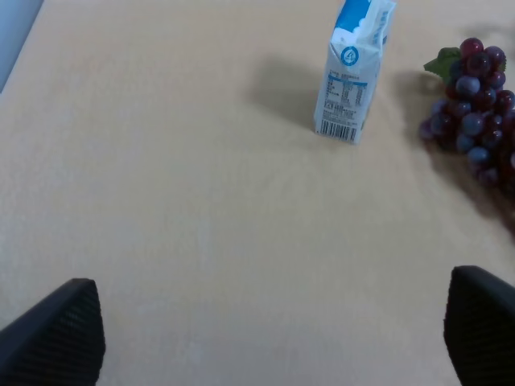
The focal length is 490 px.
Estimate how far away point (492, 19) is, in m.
0.542
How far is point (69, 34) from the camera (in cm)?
52.3
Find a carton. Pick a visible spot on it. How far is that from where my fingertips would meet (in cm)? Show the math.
Where the fingertips would meet: at (274, 308), depth: about 12.0 cm
Carton: at (352, 71), depth: about 38.3 cm
Ahead = object depth - fingertip depth = 38.3 - 12.0 = 26.3 cm
Right of the fingertips: about 6.9 cm
Down from the fingertips: about -12.4 cm
Straight-line distance = sqrt(ahead^2 + right^2 + down^2) = sqrt(26.3^2 + 6.9^2 + (-12.4)^2) = 29.9 cm
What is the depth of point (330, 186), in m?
0.429
